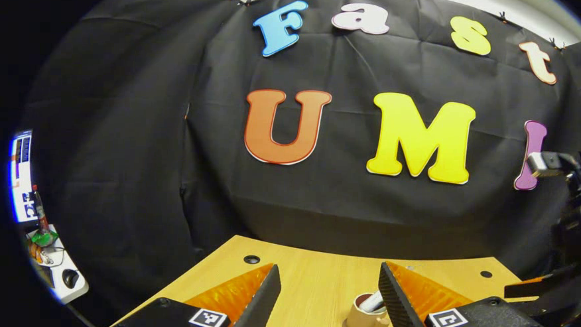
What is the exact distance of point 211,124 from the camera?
2.358 ft

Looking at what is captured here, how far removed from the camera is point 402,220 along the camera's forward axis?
57.7 cm

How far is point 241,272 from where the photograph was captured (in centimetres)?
49.6

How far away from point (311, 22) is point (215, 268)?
1092 mm

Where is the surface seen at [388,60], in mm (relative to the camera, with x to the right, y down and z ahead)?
(330, -441, 626)

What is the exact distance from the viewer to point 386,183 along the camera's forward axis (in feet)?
1.997

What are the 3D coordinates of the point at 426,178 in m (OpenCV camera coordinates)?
(0.431, 0.048, 0.567)

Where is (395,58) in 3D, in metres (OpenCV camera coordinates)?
(0.357, -0.454, 0.618)

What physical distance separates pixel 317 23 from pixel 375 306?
109.1cm

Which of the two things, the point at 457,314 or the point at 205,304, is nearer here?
the point at 457,314

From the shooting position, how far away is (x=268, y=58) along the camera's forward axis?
0.772 meters

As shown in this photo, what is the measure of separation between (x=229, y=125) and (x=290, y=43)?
1.505 ft

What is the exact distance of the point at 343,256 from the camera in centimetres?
63.2

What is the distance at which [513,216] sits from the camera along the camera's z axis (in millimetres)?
446

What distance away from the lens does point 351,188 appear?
0.640 metres

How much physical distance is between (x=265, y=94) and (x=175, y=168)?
44.6cm

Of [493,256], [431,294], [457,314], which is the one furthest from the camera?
[493,256]

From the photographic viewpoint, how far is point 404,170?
593 mm

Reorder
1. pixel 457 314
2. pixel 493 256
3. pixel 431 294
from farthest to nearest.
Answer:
pixel 493 256 → pixel 431 294 → pixel 457 314

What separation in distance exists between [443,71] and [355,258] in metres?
0.838

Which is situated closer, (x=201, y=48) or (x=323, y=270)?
(x=323, y=270)

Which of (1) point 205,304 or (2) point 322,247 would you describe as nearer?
(1) point 205,304

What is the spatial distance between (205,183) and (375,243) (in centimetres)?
65.0
